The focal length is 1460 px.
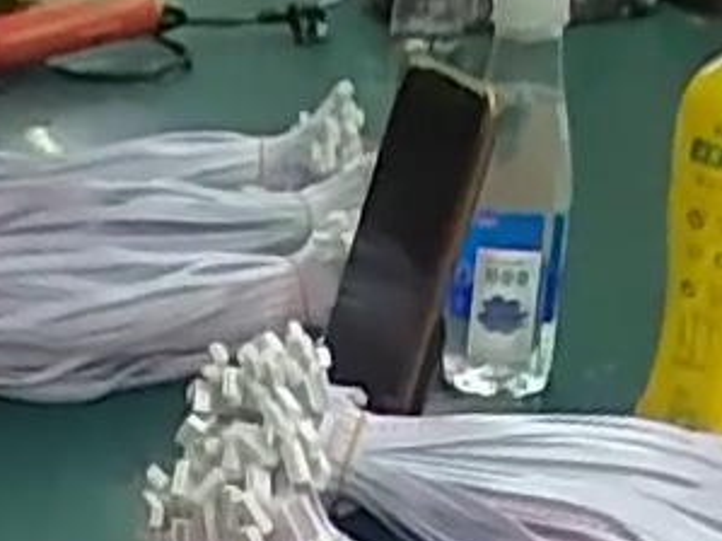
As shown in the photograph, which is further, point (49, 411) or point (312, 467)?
point (49, 411)

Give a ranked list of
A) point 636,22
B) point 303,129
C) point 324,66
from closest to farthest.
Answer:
point 303,129
point 636,22
point 324,66

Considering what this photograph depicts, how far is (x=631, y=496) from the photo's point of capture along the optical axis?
54.5 cm

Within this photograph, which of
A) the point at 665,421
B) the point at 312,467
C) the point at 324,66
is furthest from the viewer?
the point at 324,66

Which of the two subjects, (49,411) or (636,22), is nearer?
(49,411)

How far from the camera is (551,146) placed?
683 millimetres

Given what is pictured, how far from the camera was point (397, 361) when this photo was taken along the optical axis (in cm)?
69.8

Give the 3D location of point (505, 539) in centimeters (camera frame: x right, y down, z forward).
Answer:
(5.3, 9.9, 53.7)

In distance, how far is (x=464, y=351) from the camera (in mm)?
705

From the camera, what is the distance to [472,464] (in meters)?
0.558

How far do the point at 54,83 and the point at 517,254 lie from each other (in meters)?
0.600

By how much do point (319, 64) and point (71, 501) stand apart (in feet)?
2.931

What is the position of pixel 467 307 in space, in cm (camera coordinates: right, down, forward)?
(5.1, 1.8, 71.5)

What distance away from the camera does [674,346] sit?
610 millimetres

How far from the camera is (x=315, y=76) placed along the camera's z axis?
4.877 ft

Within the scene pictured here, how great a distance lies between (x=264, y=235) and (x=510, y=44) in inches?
6.73

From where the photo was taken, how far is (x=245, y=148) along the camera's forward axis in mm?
914

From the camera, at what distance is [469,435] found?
0.571 meters

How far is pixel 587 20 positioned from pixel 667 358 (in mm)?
777

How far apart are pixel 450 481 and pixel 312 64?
973 millimetres

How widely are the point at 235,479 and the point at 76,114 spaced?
0.674 metres

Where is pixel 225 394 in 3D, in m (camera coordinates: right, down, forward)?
(-0.053, 0.048, 0.565)

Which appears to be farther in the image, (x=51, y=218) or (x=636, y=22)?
(x=636, y=22)
